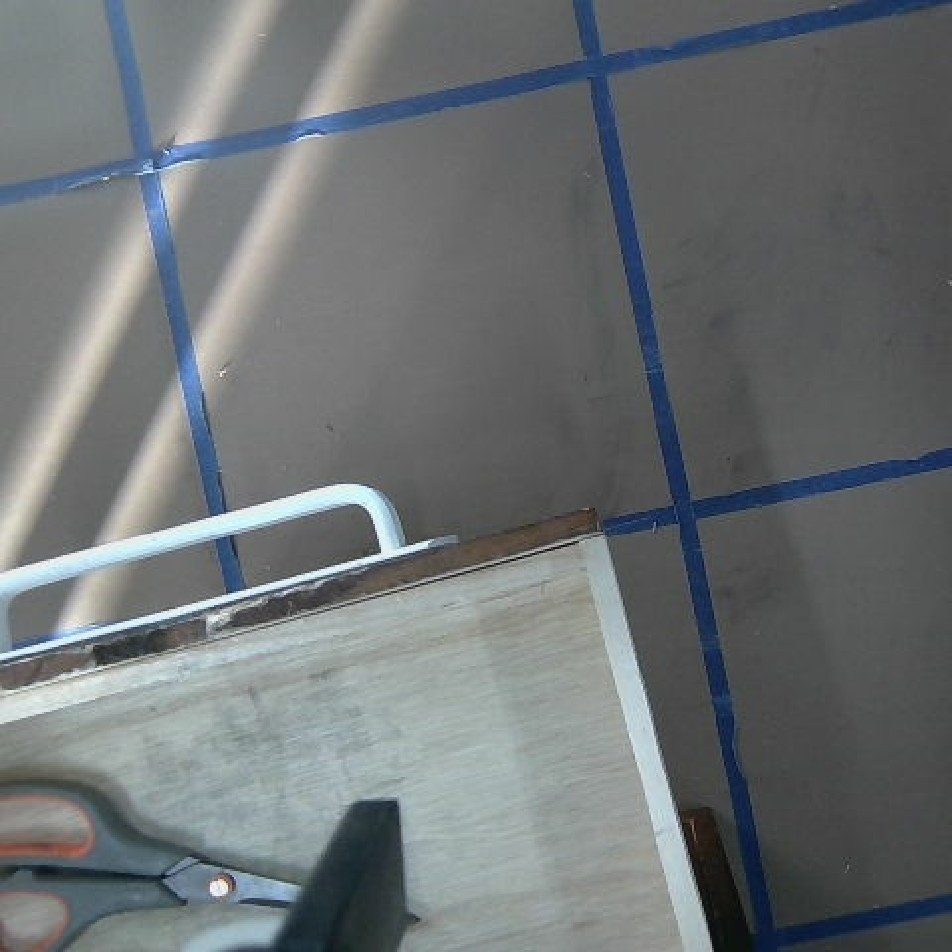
Question: So is the scissors at (76,863) left of the fingers, or right of them?
A) right
B) left
Answer: B

Question: How far to go forward till I'm level with the scissors at (76,863)?
A) 193 mm
B) 96 mm
C) 390 mm
D) 47 mm
Answer: A

